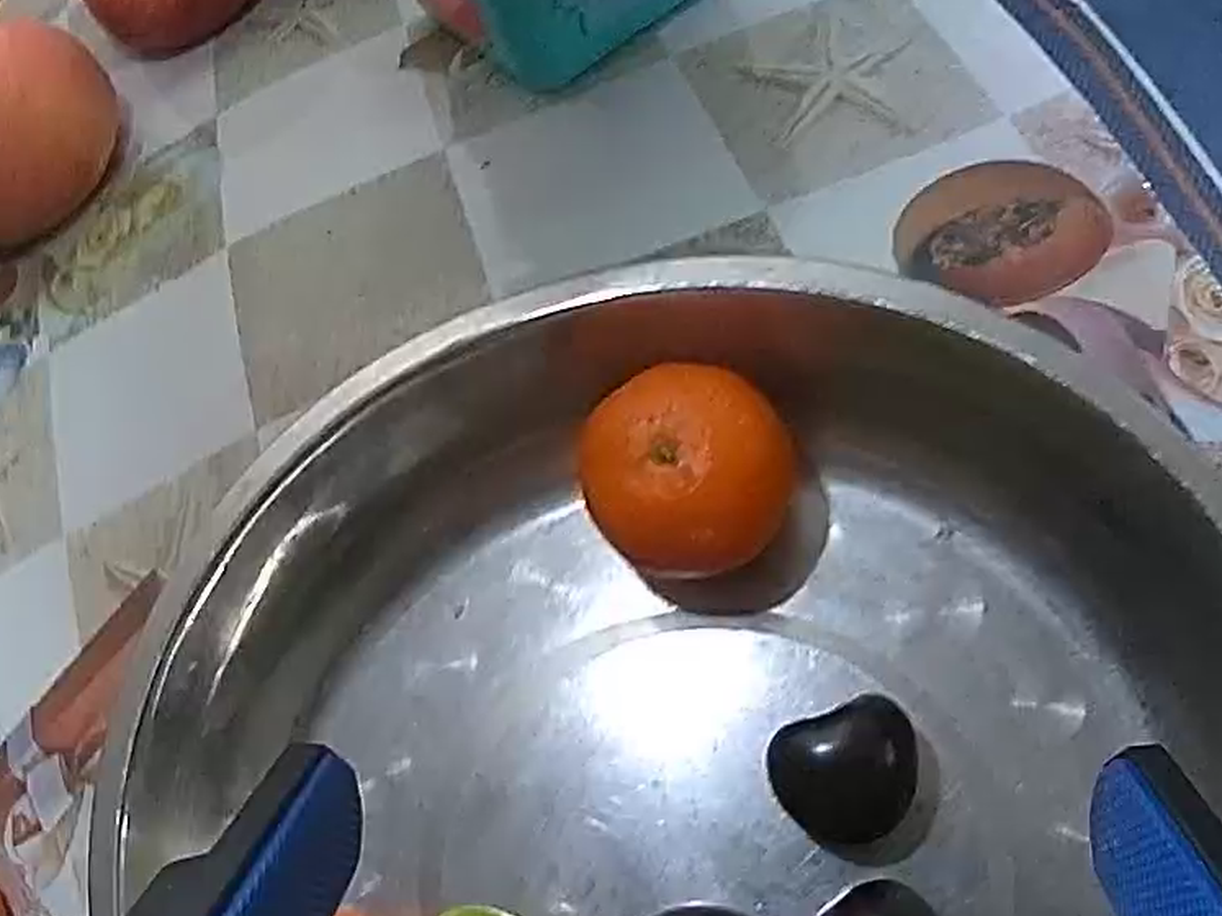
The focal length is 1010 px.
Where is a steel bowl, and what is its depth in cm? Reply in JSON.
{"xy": [1010, 543], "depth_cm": 19.0}
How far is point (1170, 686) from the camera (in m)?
0.17
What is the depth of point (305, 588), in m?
0.19
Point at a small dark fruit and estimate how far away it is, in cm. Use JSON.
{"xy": [846, 764], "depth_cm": 16.4}
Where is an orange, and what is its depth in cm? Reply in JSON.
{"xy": [682, 455], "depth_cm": 17.4}
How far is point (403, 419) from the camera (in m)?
0.19
